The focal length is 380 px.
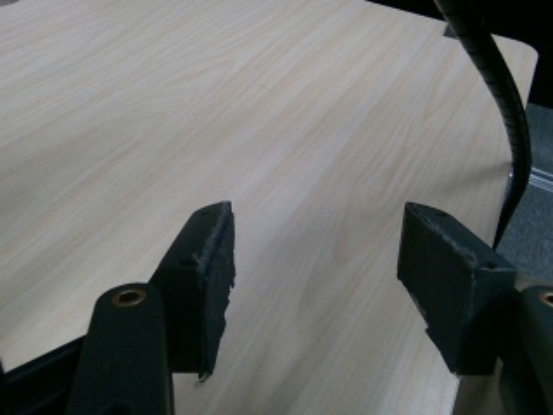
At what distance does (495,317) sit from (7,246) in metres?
0.220

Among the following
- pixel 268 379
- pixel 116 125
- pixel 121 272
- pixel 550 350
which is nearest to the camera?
pixel 550 350

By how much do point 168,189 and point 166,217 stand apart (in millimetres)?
22

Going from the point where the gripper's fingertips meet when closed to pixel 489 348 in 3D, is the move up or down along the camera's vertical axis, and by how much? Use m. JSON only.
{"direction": "down", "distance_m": 0.021}

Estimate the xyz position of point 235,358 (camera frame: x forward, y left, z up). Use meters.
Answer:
(0.161, 0.017, -0.065)

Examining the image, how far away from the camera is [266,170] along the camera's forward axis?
240 millimetres

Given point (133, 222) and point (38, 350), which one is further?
point (133, 222)

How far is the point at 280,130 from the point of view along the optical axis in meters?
0.268

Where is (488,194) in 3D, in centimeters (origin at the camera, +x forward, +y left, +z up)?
(23.3, -13.4, 0.8)

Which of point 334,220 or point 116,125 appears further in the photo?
point 116,125

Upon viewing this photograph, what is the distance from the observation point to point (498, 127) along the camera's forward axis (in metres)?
0.281

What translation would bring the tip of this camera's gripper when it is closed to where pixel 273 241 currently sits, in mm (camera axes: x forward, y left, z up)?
(90, 14, -11)

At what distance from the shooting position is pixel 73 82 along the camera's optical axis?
29.9 centimetres

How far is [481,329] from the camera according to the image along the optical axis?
0.072 m

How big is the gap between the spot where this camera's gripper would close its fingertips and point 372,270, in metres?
0.092

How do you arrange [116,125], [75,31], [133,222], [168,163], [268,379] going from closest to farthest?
[268,379], [133,222], [168,163], [116,125], [75,31]

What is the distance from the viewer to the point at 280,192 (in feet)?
0.747

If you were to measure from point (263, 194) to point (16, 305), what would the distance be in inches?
5.29

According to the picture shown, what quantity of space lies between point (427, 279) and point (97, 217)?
0.183m

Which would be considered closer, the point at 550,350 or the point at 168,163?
the point at 550,350

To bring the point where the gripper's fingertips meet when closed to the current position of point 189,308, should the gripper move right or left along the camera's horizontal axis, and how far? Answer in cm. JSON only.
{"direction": "left", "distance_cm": 2.9}

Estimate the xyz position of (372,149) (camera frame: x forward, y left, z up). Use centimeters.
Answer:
(25.8, -6.6, 4.0)

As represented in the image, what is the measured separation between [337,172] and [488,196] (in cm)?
9.5

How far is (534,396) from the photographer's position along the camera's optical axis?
61 millimetres

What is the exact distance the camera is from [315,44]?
1.172ft

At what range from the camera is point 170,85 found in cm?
30.1

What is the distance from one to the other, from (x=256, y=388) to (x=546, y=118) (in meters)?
1.642
